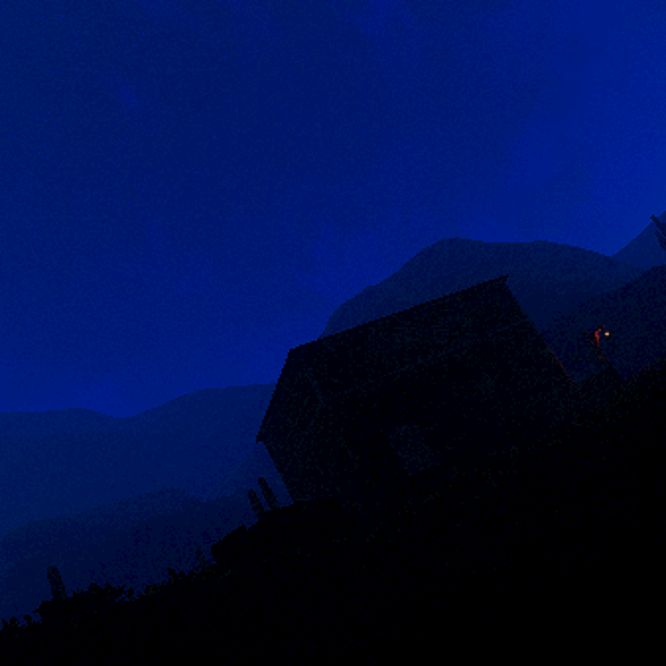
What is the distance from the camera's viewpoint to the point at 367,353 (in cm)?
2311

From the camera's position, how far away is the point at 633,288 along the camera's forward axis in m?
40.9

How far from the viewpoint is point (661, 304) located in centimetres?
3828

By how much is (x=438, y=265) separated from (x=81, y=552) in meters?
47.2

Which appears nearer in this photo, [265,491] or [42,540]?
[265,491]

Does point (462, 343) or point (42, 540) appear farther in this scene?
point (42, 540)

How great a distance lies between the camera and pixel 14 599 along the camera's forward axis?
48968 mm

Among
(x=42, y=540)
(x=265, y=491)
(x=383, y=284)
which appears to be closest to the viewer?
(x=265, y=491)

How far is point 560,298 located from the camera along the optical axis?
171 ft

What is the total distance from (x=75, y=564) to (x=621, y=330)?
1704 inches

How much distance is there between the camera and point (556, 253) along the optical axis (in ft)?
216

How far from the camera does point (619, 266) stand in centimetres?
6517

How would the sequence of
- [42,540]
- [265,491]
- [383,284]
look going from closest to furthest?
[265,491] < [42,540] < [383,284]

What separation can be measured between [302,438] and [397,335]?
540 centimetres

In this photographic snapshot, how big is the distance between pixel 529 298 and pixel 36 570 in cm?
4686

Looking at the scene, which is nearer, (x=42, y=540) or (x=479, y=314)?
(x=479, y=314)

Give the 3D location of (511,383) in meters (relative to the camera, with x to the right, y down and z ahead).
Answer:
(6.99, 1.95, 24.02)

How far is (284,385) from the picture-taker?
961 inches

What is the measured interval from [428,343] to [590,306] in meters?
22.8

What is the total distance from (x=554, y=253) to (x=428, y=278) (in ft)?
46.7

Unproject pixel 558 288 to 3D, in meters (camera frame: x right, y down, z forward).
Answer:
(19.84, -3.89, 53.81)

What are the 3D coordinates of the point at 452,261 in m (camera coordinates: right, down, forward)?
(14.39, -8.57, 74.31)

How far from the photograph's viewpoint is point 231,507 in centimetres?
5249
